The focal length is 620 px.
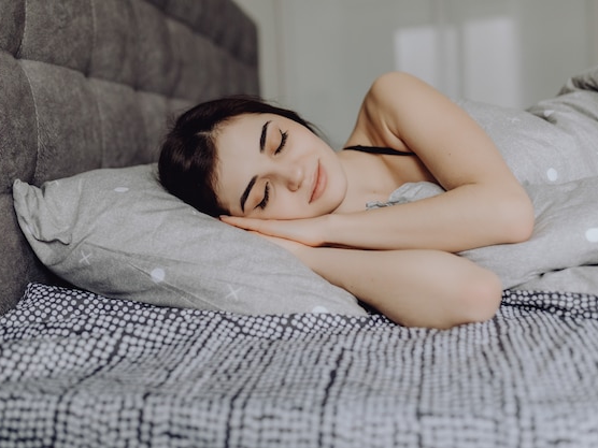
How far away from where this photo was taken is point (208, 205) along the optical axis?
1.16 metres

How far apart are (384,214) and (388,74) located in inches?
13.2

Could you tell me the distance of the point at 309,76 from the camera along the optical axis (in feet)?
11.7

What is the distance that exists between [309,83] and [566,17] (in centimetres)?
142

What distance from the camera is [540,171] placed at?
115 cm

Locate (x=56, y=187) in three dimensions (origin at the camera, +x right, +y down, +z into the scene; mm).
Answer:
(-422, -64, 1078)

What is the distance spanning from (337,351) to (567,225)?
0.44 metres

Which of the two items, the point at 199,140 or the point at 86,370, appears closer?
the point at 86,370

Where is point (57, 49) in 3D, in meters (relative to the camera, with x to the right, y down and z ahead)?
(-0.48, -0.35, 1.23)

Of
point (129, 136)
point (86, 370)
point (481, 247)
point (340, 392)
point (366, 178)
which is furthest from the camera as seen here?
point (129, 136)

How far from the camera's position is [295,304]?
0.92 meters

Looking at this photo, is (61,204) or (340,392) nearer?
(340,392)

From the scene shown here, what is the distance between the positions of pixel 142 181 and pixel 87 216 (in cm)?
17

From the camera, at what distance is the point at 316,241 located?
1.06m

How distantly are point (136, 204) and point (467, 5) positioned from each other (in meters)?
2.82

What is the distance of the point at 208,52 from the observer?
2.21 m

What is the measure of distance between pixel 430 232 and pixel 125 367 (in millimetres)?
513

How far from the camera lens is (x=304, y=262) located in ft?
3.40

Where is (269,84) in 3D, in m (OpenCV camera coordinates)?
(-0.17, -0.80, 3.53)

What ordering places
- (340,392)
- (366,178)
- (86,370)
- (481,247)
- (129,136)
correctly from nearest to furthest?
(340,392) < (86,370) < (481,247) < (366,178) < (129,136)

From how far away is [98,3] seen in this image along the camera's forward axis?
4.60 feet

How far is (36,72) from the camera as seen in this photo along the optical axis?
115cm

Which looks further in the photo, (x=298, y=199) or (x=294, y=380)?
(x=298, y=199)
